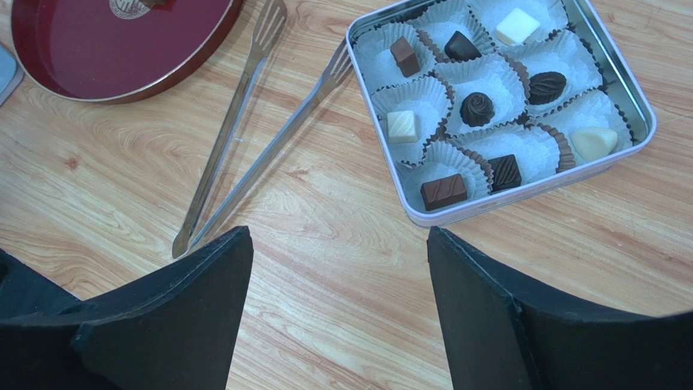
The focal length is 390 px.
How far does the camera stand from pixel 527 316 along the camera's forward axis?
0.218 ft

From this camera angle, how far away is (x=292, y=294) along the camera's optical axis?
344mm

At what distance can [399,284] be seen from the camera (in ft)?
1.080

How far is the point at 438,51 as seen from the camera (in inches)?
12.91

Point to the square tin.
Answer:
(538, 176)

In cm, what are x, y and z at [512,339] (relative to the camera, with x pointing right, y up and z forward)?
(3.1, -2.7, 7.2)

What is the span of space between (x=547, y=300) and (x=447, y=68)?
288 mm

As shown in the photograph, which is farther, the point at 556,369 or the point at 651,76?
the point at 651,76

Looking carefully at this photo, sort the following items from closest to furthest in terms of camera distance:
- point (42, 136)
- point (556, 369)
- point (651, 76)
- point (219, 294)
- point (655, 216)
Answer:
point (556, 369)
point (219, 294)
point (655, 216)
point (651, 76)
point (42, 136)

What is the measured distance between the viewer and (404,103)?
344mm

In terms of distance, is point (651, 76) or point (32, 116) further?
point (32, 116)

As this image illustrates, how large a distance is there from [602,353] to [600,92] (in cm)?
32.7

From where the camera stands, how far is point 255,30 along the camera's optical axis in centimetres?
41.3

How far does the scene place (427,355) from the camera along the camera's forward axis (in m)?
0.313

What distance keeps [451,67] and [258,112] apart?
191 mm

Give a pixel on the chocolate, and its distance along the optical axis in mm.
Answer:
[478,109], 322 mm

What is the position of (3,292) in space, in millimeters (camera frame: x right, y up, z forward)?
(-358, -102, 396)

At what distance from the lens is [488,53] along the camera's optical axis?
334 millimetres

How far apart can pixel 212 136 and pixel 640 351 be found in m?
0.398
